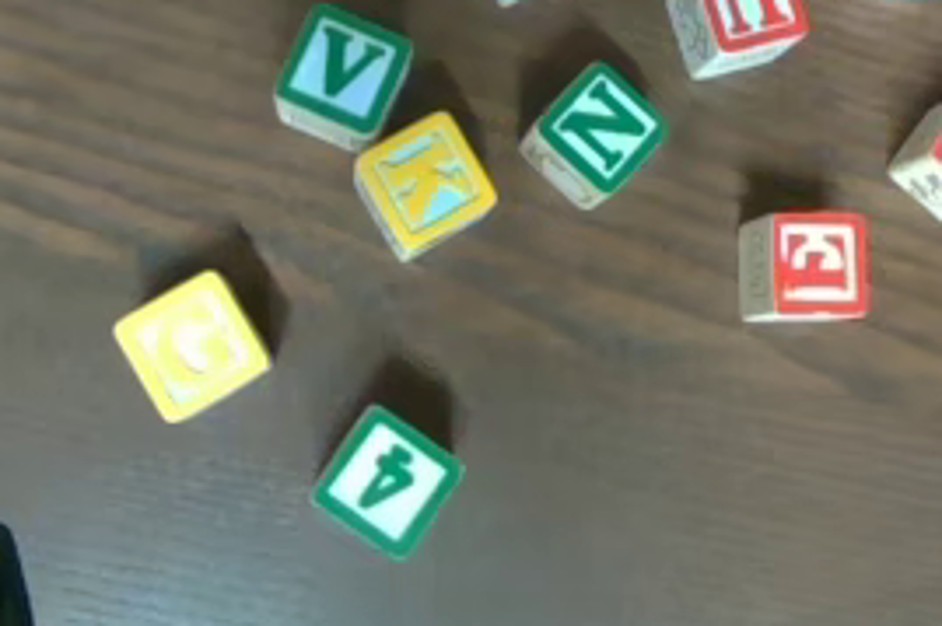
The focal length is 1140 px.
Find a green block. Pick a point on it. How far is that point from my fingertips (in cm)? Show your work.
Where the fingertips would meet: at (546, 588), depth ≈ 9.5 cm
Green block: at (390, 480), depth ≈ 30.0 cm
Ahead = object depth − fingertip depth = 30.0 − 9.5 = 20.5 cm
Right of the fingertips ≈ -4.3 cm
Down from the fingertips ≈ 4.4 cm
Total distance = √(ahead² + right² + down²) = √(20.5² + (-4.3)² + 4.4²) = 21.4 cm
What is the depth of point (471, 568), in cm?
32.9
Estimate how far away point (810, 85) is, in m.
0.38
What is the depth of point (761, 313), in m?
0.34
